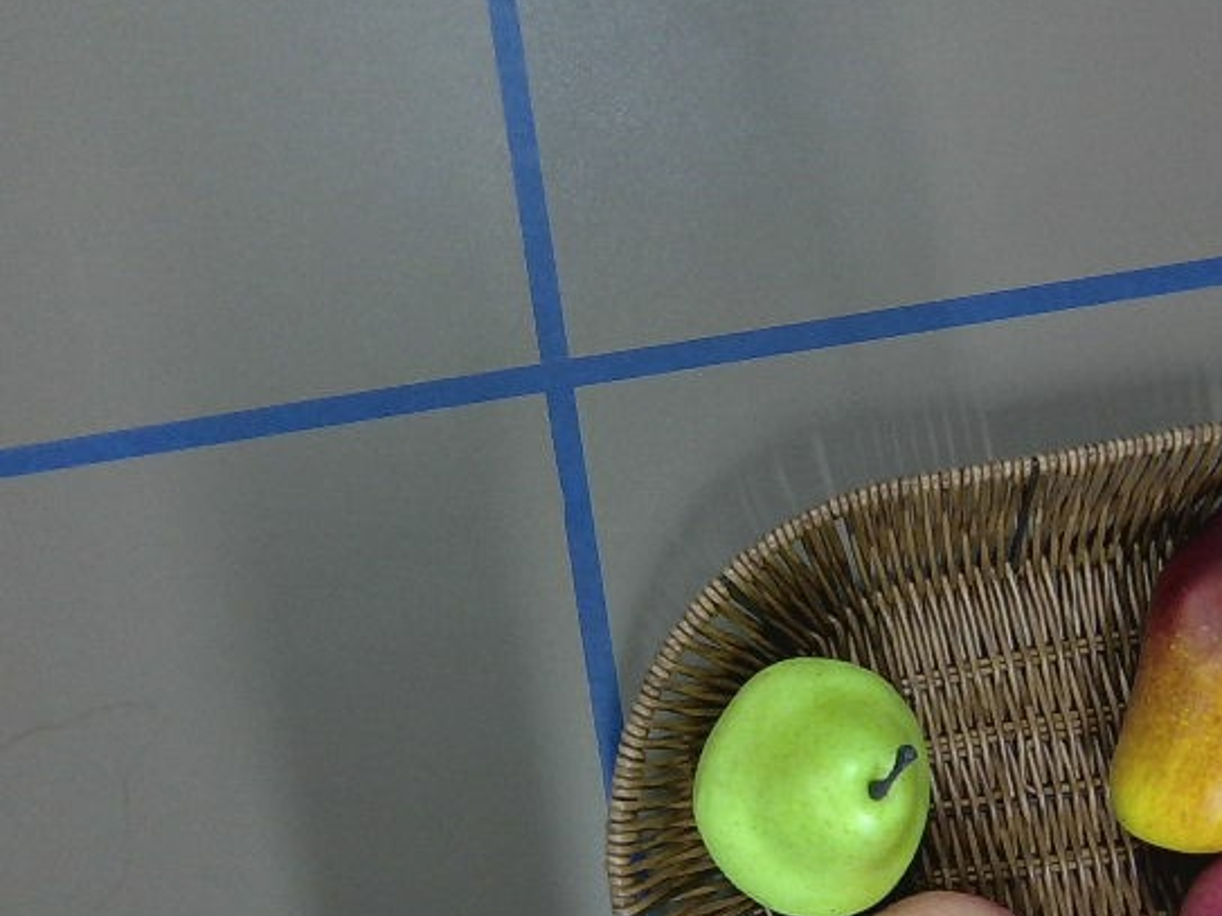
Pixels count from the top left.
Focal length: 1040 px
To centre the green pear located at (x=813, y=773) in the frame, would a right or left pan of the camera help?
Right
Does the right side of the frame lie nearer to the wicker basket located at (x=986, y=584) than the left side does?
Yes
